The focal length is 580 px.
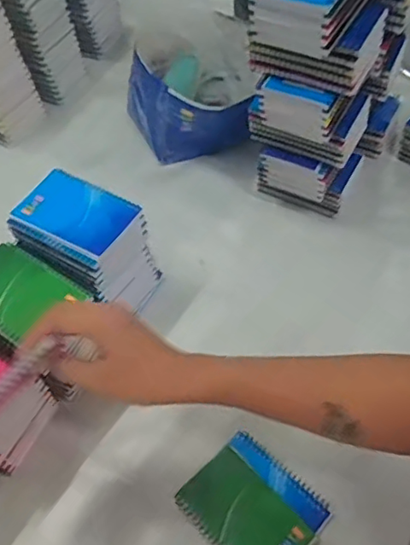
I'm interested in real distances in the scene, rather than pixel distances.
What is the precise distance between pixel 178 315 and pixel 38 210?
0.763ft

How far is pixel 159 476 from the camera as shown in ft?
2.115

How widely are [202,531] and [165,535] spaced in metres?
0.040

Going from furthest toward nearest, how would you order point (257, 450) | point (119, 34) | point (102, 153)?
point (119, 34)
point (102, 153)
point (257, 450)

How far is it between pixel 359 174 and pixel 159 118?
31.6cm

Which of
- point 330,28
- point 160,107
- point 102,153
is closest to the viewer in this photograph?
point 330,28

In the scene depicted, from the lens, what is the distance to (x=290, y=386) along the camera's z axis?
46.6 cm

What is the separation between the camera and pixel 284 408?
467mm

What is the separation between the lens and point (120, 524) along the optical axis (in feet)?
2.024

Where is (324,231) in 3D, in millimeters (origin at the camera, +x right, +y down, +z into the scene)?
(179, -61, 858)

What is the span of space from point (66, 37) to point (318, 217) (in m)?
0.541

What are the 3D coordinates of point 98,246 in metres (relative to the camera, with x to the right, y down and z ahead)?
(-0.116, -0.028, 0.636)

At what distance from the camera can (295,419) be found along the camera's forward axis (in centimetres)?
46.9

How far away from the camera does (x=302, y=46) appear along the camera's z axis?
60.6 centimetres

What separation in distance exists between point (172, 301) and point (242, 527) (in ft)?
1.014

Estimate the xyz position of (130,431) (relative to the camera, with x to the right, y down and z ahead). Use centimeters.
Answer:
(-8.7, 18.7, 67.4)

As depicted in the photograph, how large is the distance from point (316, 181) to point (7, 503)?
0.546 metres

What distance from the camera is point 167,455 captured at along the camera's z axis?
657mm

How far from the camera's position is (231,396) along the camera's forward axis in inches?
18.46

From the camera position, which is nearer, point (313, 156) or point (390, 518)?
point (390, 518)

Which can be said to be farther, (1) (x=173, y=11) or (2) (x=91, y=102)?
(2) (x=91, y=102)

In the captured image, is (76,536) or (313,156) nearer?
(76,536)

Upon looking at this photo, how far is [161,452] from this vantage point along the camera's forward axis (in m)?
0.659
